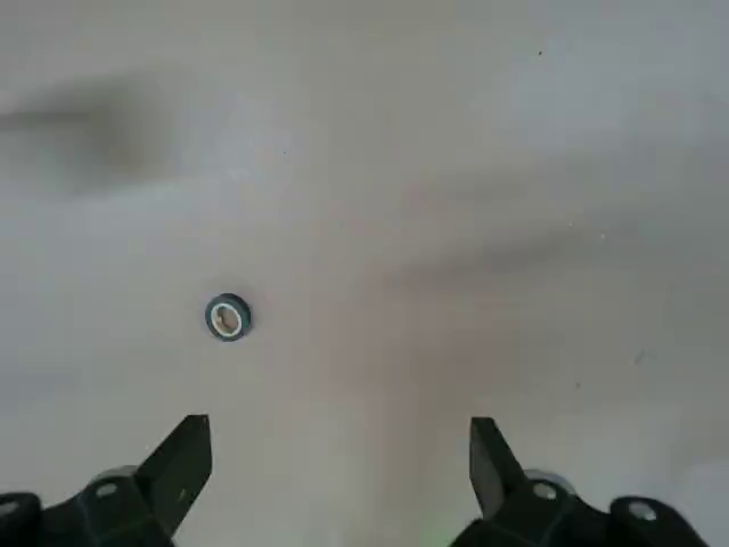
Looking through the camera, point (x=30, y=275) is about 513 mm away.
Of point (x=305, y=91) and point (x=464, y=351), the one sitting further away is point (x=464, y=351).
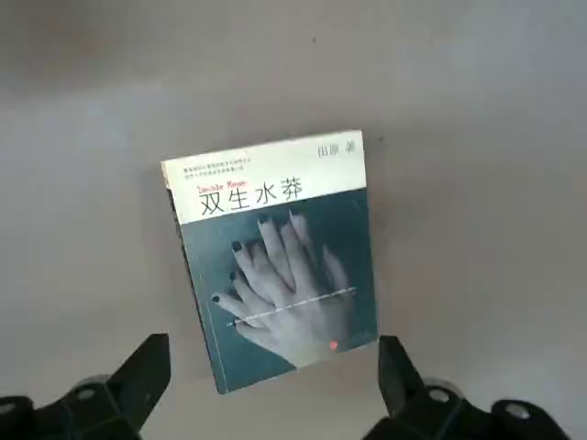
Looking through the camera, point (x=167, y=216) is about 313 mm away.
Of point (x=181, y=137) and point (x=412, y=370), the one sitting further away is point (x=181, y=137).
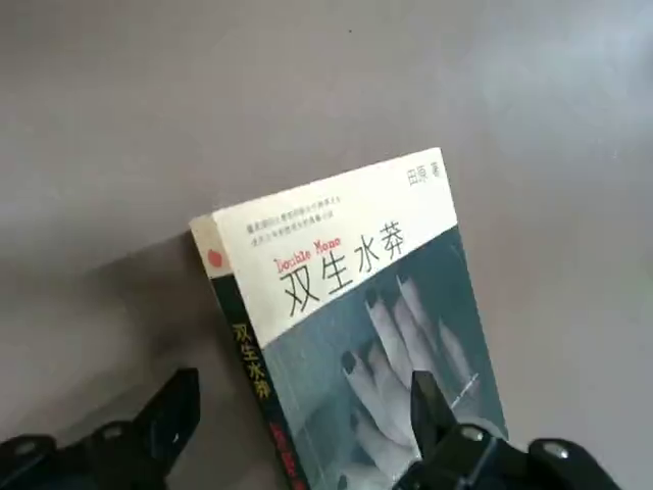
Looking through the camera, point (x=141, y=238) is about 155 mm away.
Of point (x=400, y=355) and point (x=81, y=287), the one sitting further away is point (x=400, y=355).
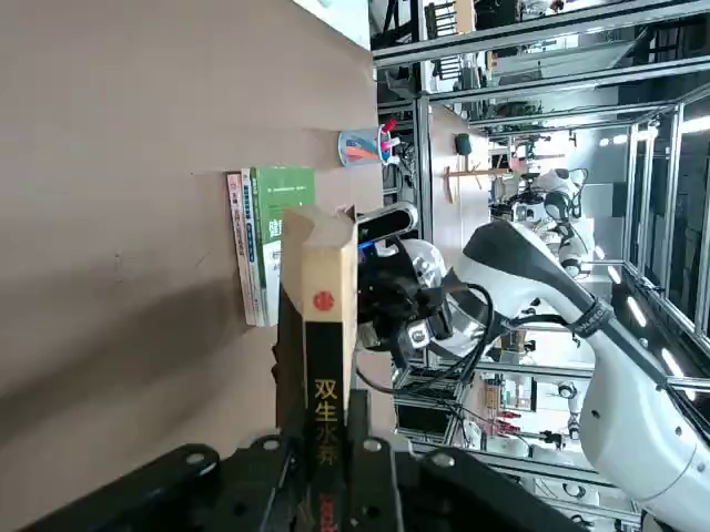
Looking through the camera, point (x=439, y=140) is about 1994 mm away.
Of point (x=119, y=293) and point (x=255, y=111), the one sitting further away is point (x=255, y=111).
